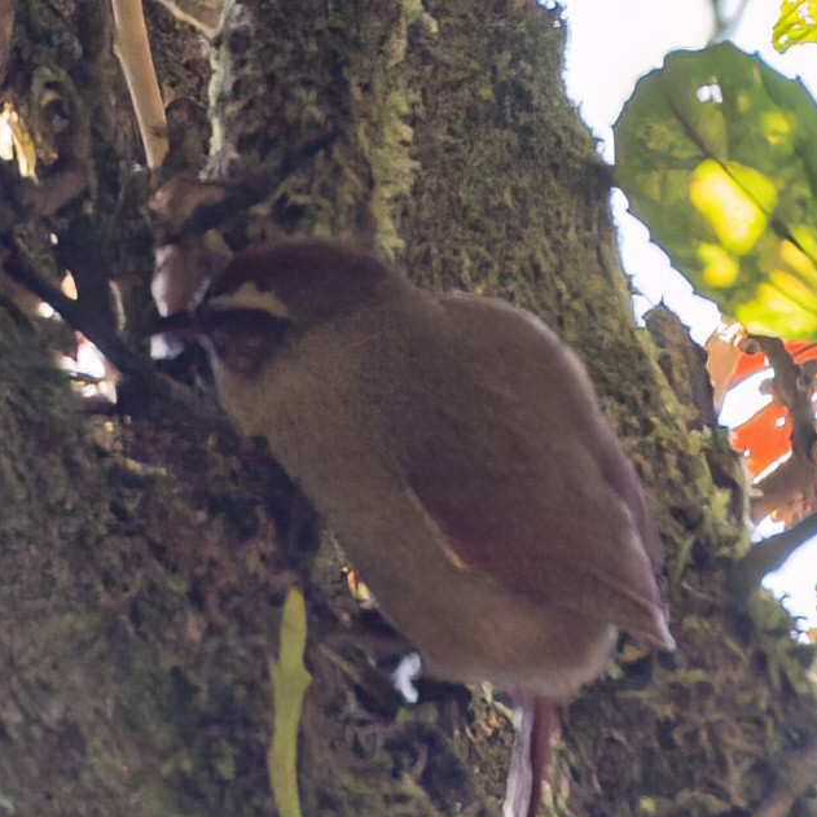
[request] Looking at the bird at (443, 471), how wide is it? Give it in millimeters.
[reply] 58 millimeters
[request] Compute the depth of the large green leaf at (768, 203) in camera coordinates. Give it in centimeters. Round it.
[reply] 37 centimeters
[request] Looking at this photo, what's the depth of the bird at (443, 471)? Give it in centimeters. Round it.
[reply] 35 centimeters
